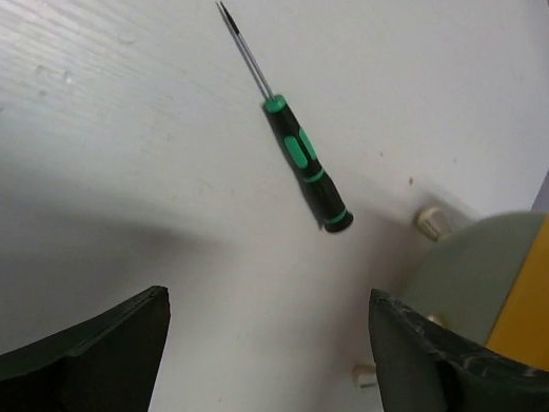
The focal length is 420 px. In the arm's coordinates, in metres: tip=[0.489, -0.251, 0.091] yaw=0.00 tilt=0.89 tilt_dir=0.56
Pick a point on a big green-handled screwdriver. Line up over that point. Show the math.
Big green-handled screwdriver: at (328, 206)
Where the gripper would land: (164, 240)
Error right in the picture ≈ 0.100 m
Error up in the picture ≈ -0.005 m (measured in the arm's xy plane; from this camera angle, the point appears above the landing spot)
Picture right, in the arm's axes = (cos(yaw), sin(yaw)) = (cos(0.00), sin(0.00)) = (1.000, 0.000)
Picture up, in the arm's axes = (-sin(yaw), cos(yaw)) = (0.000, 1.000)
Move = error right × picture right + error up × picture up = 0.100 × (1.000, 0.000) + (-0.005) × (0.000, 1.000) = (0.100, -0.005) m
New position = tip + move = (0.489, -0.251) + (0.100, -0.005) = (0.589, -0.256) m
Length of the move = √(0.100² + (-0.005)²) = 0.100 m
Already lined up (within 0.02 m)? 0.100 ≥ 0.02, so no
